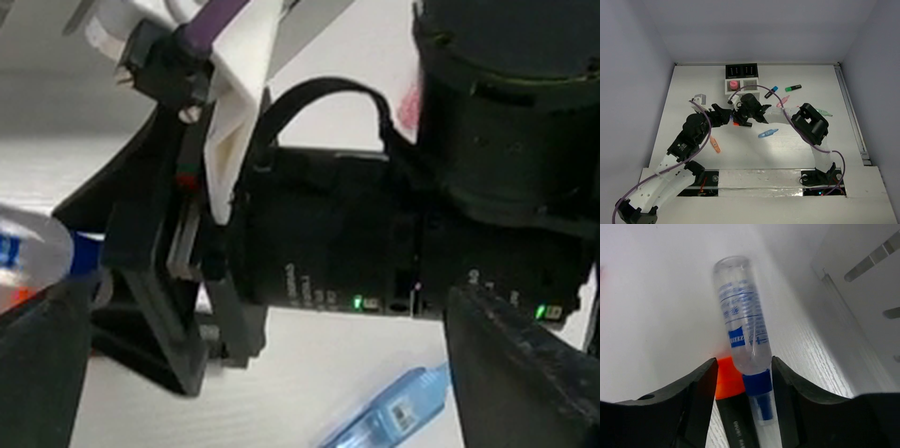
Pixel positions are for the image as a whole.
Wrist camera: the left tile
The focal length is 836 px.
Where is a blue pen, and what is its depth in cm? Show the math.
Location: (382, 425)
Edge pixels: (366, 402), (398, 445)
Span in the image = sqrt((398 - 366)^2 + (445 - 402)^2) = 54 px
Physical span ≈ 2.6 cm
Distance = focal length * physical span / span in the image = 836 * 2.6 / 54 = 40.3 cm
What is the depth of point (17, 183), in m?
0.369
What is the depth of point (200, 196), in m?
0.250
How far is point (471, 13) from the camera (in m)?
0.209
